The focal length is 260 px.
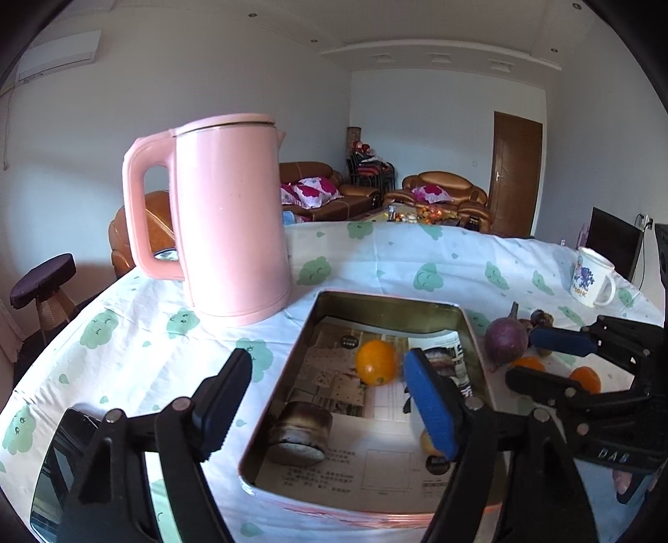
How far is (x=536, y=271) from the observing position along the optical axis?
38.2 cm

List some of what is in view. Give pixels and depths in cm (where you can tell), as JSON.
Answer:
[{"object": "purple fruit", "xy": [505, 337], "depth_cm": 20.1}, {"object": "pink kettle", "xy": [229, 217], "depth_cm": 23.2}, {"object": "phone-like dark slab", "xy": [50, 472]}, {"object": "rectangular metal tin", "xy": [292, 368]}, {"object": "small yellow fruit", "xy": [430, 442]}, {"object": "white printed mug", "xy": [590, 277]}]

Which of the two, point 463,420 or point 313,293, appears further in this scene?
point 313,293

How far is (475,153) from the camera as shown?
3210mm

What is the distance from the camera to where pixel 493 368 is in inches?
8.32

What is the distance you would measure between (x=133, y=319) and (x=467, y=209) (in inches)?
138.33

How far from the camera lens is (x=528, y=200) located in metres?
3.041

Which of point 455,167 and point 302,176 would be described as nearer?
point 302,176

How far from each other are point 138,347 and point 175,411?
236 millimetres

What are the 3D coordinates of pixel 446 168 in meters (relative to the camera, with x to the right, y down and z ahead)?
(1.965, -1.927, 3.570)

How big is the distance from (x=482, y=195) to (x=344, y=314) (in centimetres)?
387.2

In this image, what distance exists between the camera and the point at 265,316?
29.0 centimetres

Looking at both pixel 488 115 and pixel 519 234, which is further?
pixel 519 234

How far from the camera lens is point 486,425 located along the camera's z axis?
0.059m

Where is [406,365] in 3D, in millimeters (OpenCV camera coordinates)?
(37, 37, 110)

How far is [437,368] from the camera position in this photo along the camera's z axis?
0.565ft

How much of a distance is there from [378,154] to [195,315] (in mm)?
4580

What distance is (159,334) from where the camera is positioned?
251 mm
